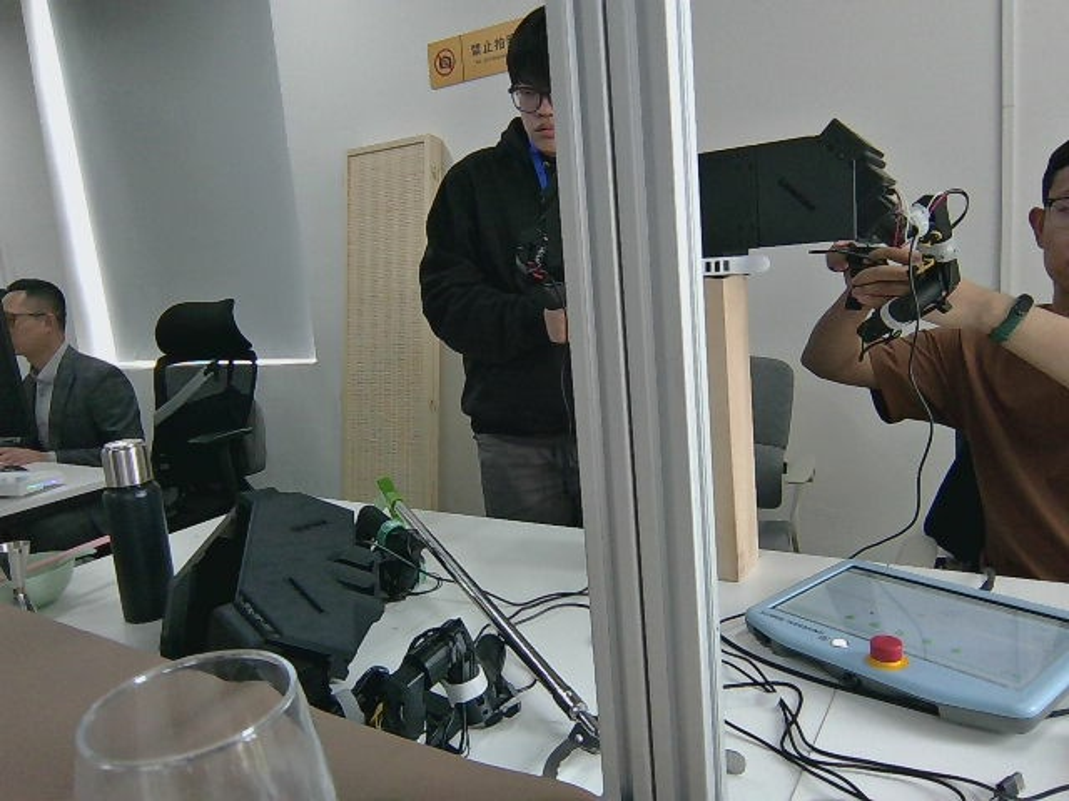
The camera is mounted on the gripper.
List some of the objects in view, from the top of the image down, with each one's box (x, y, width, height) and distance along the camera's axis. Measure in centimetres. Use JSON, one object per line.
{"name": "yellow sign", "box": [428, 20, 93, 68], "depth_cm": 258.5}
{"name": "black plastic device", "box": [698, 120, 199, 139], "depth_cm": 86.3}
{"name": "woven wooden panel", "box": [342, 135, 102, 374], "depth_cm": 277.4}
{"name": "wooden post", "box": [705, 275, 53, 306], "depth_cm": 95.9}
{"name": "black office chair", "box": [924, 432, 61, 139], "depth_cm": 139.5}
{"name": "black thermos bottle", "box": [102, 439, 72, 183], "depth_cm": 102.2}
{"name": "black plastic device", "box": [160, 489, 224, 224], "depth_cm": 78.3}
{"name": "metal rod", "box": [393, 499, 207, 247], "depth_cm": 71.0}
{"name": "green bowl", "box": [25, 551, 50, 58], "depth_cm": 110.8}
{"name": "black plastic device", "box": [354, 617, 165, 134], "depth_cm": 66.3}
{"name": "clear drinking glass", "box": [75, 649, 261, 152], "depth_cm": 26.4}

